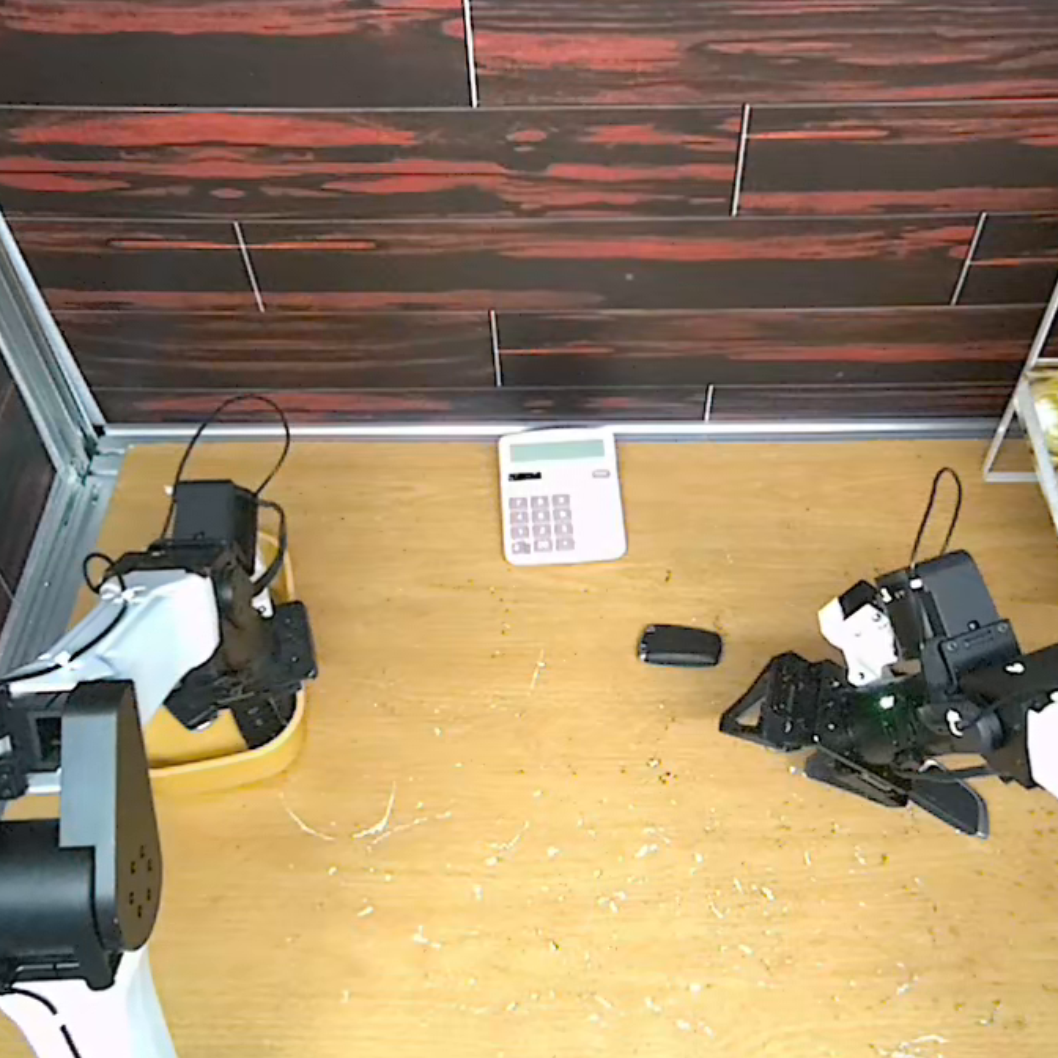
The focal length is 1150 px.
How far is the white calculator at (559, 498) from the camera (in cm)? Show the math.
Real size ≈ 11.7 cm
Endpoints: (501, 498), (617, 498)
Apparent size = 617 - 501 = 116 px
Depth = focal length * real size / apparent size = 1150 * 11.7 / 116 = 116.0 cm
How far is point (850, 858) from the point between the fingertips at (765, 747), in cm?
13.0
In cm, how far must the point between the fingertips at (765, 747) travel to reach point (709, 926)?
14.8
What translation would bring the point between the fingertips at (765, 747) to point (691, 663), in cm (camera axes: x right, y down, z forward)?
-4.0, -4.8, 16.3
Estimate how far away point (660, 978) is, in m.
0.88
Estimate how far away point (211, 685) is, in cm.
89.8
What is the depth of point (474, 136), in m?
0.98
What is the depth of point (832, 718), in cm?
79.4
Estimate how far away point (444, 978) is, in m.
0.88
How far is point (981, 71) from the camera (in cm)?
93.3
